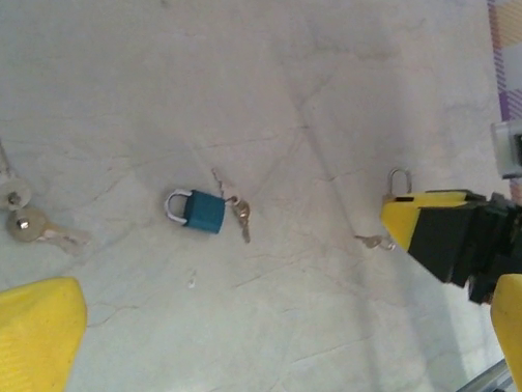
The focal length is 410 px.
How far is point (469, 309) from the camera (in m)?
0.510
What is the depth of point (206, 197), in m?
0.266
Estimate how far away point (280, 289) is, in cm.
30.9
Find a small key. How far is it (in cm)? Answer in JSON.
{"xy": [28, 223], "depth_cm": 20.3}
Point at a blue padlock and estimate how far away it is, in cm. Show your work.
Position in the image: (203, 215)
Edges: (190, 227), (199, 191)
Apparent size = √((199 − 190)² + (227 − 191)²) = 37 px
Physical size ≈ 2.3 cm
Depth = focal length × physical size ÷ apparent size = 410 × 2.3 ÷ 37 = 25.5 cm
